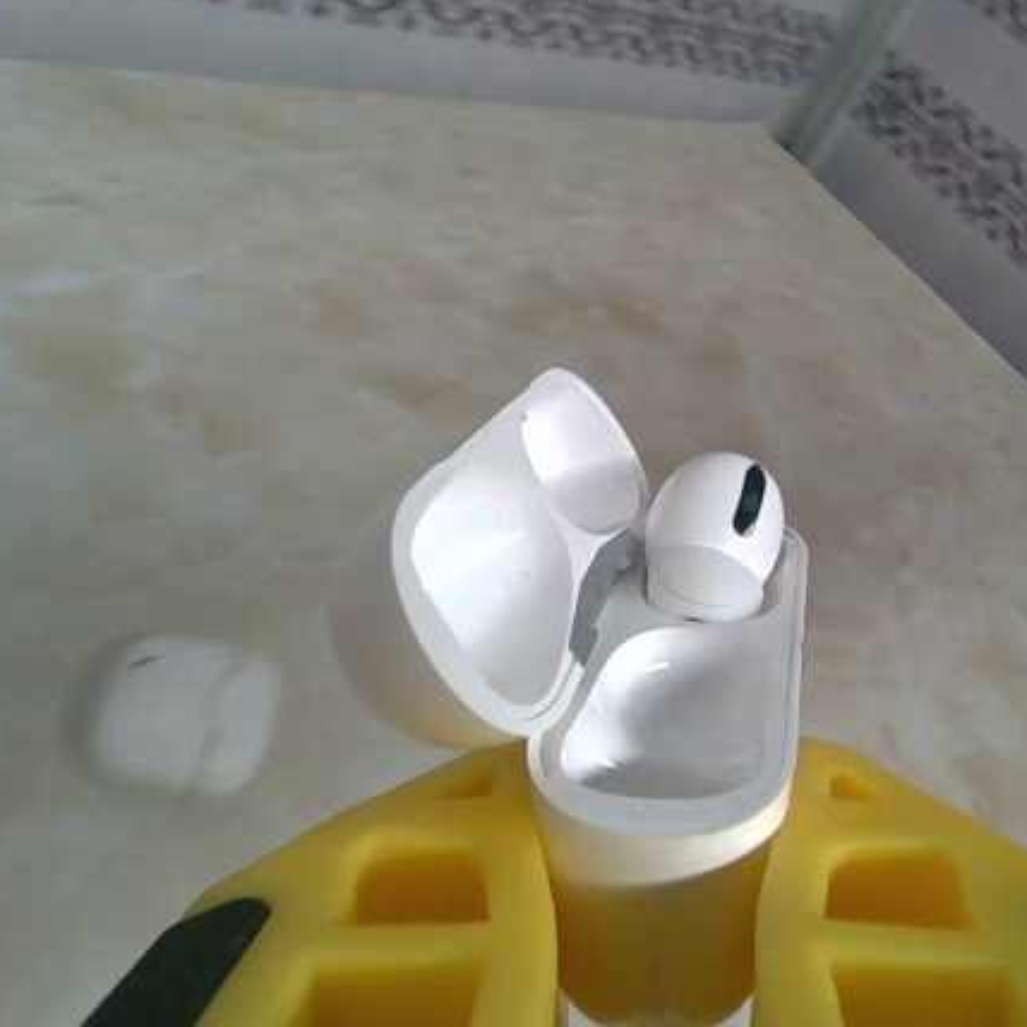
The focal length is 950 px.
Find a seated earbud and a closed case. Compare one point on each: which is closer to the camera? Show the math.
Seated earbud: pixel (716, 536), depth ≈ 9.7 cm
Closed case: pixel (181, 716), depth ≈ 25.6 cm
Compare the depths: 9.7 < 25.6
Answer: seated earbud
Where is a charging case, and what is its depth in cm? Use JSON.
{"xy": [665, 689], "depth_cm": 8.5}
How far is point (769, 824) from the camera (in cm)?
7.0
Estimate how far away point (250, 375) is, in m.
0.383
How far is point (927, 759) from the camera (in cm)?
40.0
